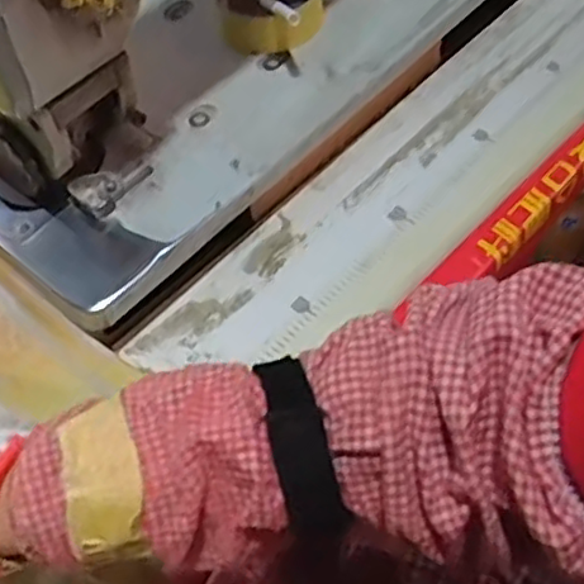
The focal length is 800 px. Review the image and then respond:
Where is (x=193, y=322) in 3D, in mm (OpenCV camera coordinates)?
(-63, 19, 504)

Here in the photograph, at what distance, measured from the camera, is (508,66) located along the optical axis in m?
0.635

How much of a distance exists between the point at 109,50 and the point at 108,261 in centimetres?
12.4

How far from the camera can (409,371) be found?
0.293 m

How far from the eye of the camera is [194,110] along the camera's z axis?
545mm

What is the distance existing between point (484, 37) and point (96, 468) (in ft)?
1.640

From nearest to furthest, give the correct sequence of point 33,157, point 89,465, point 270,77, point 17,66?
point 89,465 < point 17,66 < point 33,157 < point 270,77

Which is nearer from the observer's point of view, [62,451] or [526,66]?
[62,451]

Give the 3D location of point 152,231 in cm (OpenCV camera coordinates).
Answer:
(-8.4, -3.7, 47.9)

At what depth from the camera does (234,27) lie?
57.8 centimetres

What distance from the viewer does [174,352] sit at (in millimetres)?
493

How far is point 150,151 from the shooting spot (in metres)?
0.524

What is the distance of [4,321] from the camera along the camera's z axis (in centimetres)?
47.5

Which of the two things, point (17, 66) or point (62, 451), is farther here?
point (17, 66)

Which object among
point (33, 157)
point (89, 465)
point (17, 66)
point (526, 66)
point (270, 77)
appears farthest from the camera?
point (526, 66)

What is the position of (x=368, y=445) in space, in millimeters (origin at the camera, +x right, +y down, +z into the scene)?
(28, 56, 296)

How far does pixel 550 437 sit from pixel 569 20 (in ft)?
1.661

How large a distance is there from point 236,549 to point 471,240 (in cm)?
28.7

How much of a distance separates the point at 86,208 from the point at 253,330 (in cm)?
13.0

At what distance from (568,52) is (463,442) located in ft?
1.567

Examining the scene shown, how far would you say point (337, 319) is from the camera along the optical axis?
1.674ft

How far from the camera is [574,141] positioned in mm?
579

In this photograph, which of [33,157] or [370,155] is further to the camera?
[370,155]
